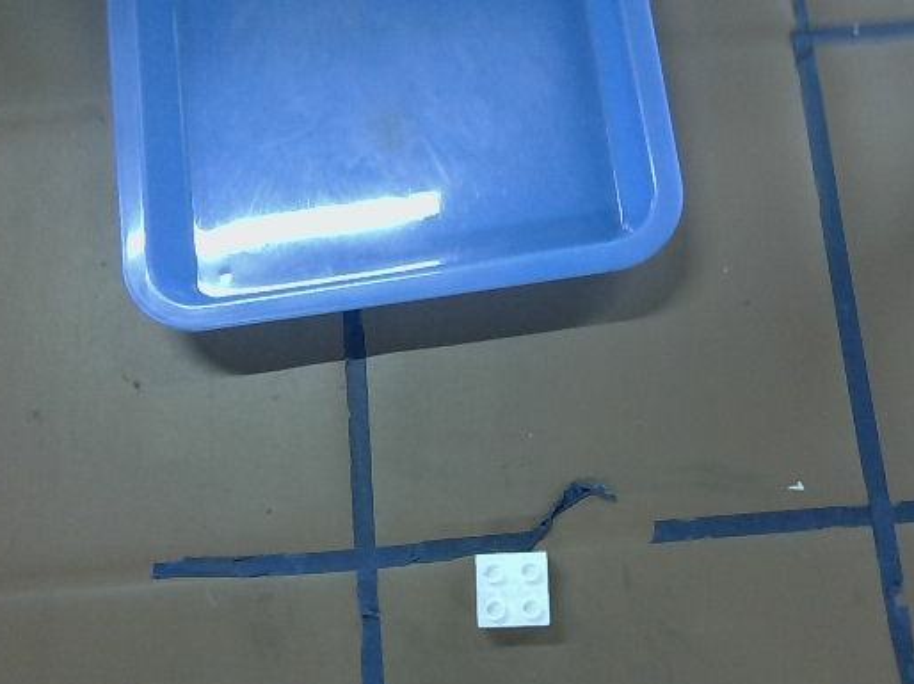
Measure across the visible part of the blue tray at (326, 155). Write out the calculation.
Physical size ≈ 26.4 cm
Endpoints: (117, 167), (671, 133)
Apparent size = √((671 − 117)² + (167 − 133)²) = 555 px
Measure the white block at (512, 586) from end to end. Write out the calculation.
Physical size ≈ 3.1 cm
Endpoints: (511, 553), (514, 626)
Apparent size = √((514 − 511)² + (626 − 553)²) = 73 px
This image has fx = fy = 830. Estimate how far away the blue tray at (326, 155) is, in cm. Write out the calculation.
Depth = focal length × physical size ÷ apparent size = 830 × 26.4 ÷ 555 = 39.5 cm
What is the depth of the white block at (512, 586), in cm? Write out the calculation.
Depth = focal length × physical size ÷ apparent size = 830 × 3.1 ÷ 73 = 35.2 cm
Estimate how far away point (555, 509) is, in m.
0.385
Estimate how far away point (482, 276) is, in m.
0.375
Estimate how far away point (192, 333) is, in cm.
41.1
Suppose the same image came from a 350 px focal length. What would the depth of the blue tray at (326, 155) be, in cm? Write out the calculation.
Depth = focal length × physical size ÷ apparent size = 350 × 26.4 ÷ 555 = 16.6 cm
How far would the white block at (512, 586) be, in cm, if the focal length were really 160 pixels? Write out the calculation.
Depth = focal length × physical size ÷ apparent size = 160 × 3.1 ÷ 73 = 6.8 cm
